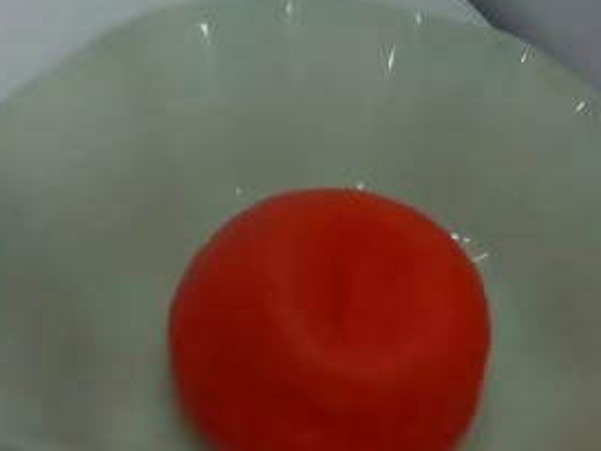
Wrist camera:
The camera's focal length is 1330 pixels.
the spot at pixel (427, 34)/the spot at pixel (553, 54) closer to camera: spot at pixel (427, 34)
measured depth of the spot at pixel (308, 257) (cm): 34
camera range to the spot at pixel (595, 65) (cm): 47
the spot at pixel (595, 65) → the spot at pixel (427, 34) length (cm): 8
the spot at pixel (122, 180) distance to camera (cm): 38
